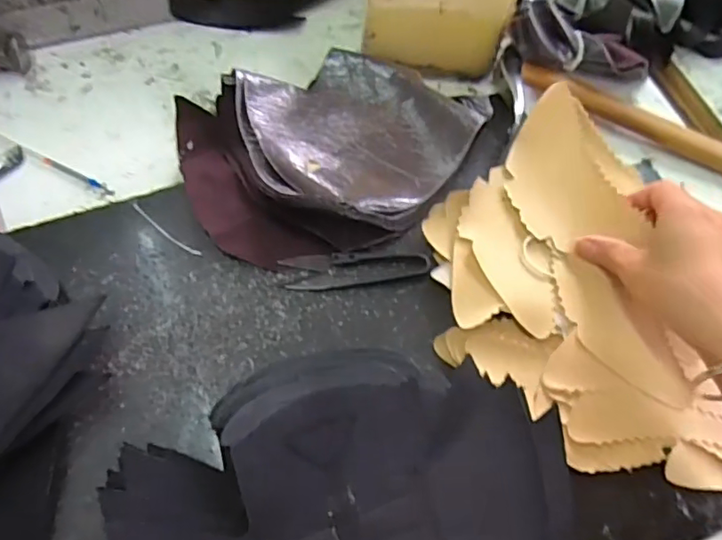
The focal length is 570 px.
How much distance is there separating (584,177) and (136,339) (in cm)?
32.4

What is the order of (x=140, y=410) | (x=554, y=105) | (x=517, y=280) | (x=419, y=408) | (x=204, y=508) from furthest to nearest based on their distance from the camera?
(x=554, y=105) > (x=517, y=280) > (x=140, y=410) > (x=419, y=408) > (x=204, y=508)

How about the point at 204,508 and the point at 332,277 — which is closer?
the point at 204,508

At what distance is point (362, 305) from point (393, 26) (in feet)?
0.76

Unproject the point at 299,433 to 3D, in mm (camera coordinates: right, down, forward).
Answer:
(-30, 80, 279)

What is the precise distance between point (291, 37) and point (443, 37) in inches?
5.42

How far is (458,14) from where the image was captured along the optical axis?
453 mm

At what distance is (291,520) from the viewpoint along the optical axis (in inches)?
10.63

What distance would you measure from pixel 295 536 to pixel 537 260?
0.771ft

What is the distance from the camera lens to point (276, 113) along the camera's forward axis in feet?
1.45

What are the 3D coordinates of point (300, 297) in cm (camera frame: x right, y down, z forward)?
(-4.0, 1.9, 38.3)

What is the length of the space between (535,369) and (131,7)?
43.5cm

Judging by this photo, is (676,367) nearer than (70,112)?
Yes

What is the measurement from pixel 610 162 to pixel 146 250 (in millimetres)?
331

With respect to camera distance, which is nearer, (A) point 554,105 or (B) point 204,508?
(B) point 204,508

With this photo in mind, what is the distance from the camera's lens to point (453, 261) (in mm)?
386

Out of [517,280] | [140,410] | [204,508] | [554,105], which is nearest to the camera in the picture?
[204,508]

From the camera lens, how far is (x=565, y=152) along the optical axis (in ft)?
1.37

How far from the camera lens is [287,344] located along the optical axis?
0.37 meters

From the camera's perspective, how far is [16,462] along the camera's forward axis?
0.31 meters

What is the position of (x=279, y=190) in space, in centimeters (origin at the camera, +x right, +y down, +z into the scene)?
(-5.6, -5.5, 39.5)

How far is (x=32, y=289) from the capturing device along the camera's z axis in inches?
13.69

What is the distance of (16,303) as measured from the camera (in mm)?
340
